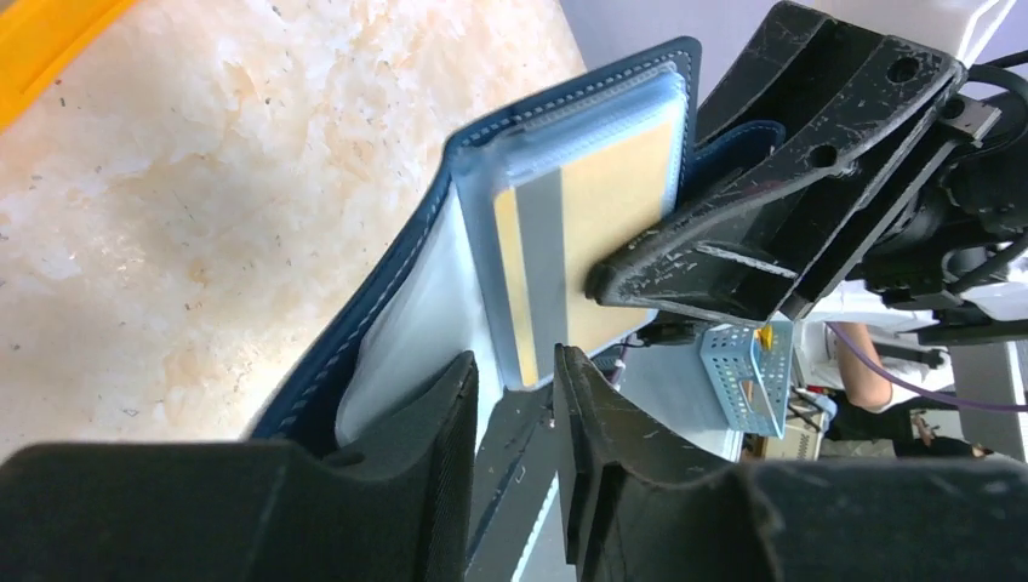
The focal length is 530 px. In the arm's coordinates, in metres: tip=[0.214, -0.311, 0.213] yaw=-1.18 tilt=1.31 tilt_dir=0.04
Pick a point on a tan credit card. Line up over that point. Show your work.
Tan credit card: pixel (607, 229)
Going straight down, the gripper lands at: (220, 390)
Gap right in the picture ≈ 0.007 m
Gap up in the picture ≈ 0.036 m
Picture right, in the arm's axes = (cos(yaw), sin(yaw)) = (cos(-1.18), sin(-1.18)) = (0.381, -0.925)
Picture up, in the arm's axes = (-sin(yaw), cos(yaw)) = (0.925, 0.381)
Move = gap right * picture right + gap up * picture up = 0.007 * (0.381, -0.925) + 0.036 * (0.925, 0.381) = (0.036, 0.007) m
New position = tip + move = (0.214, -0.311) + (0.036, 0.007) = (0.250, -0.304) m
Length of the move = sqrt(0.036^2 + 0.007^2) = 0.037 m
Already lined up (within 0.02 m)? 0.037 >= 0.02, so no
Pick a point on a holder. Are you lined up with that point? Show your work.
Holder: pixel (552, 108)
Going straight down, the gripper lands at: (220, 390)
Gap right in the picture ≈ -0.027 m, after correcting for the viewing angle (in raw pixels, the point is right of the landing spot)
Gap up in the picture ≈ 0.055 m
Picture right, in the arm's axes = (cos(yaw), sin(yaw)) = (cos(-1.18), sin(-1.18)) = (0.381, -0.925)
Picture up, in the arm's axes = (-sin(yaw), cos(yaw)) = (0.925, 0.381)
Move = gap right * picture right + gap up * picture up = -0.027 * (0.381, -0.925) + 0.055 * (0.925, 0.381) = (0.041, 0.046) m
New position = tip + move = (0.214, -0.311) + (0.041, 0.046) = (0.255, -0.265) m
Length of the move = sqrt(0.041^2 + 0.046^2) = 0.062 m
Lined up (within 0.02 m)? 0.062 >= 0.02, so no
